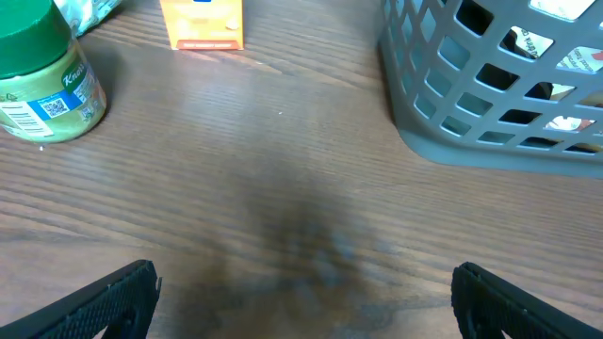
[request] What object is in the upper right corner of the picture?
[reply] A grey basket with holes
[request] which is deeper the orange box @ (x=201, y=22) or the spot at (x=165, y=208)
[reply] the orange box @ (x=201, y=22)
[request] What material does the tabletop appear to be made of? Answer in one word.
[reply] Wood
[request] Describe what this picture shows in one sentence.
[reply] Two dark gripper fingers reach in over a brown wood-grain table that holds a green-lidded jar, a small orange item and a grey basket with holes.
[request] How far do you reckon the spot at (x=108, y=300) is from the spot at (x=197, y=276)? Measure in millimetres.
[reply] 115 mm
